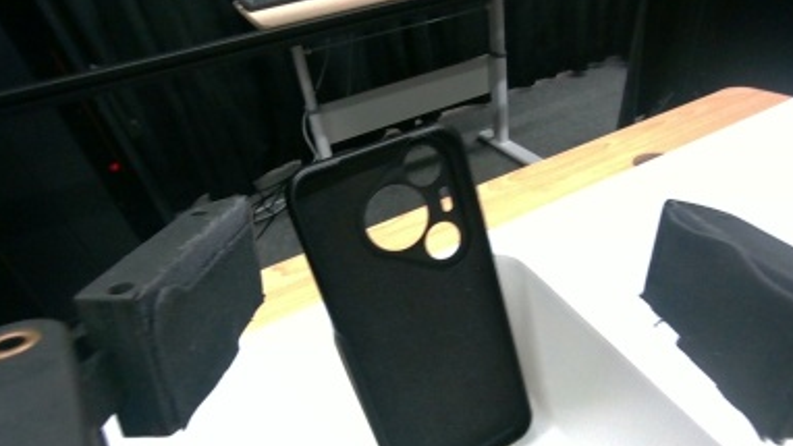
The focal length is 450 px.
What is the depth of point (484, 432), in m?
0.226
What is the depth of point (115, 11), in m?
1.490
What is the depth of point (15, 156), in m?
0.985
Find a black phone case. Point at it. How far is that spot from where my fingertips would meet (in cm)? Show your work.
Where the fingertips would meet: at (461, 246), depth ≈ 11.2 cm
Black phone case: at (414, 303), depth ≈ 20.0 cm
Forward = object depth − fingertip depth = 20.0 − 11.2 = 8.8 cm
Right of the fingertips ≈ -1.3 cm
Down from the fingertips ≈ 2.7 cm
Total distance = √(forward² + right² + down²) = √(8.8² + (-1.3)² + 2.7²) = 9.3 cm
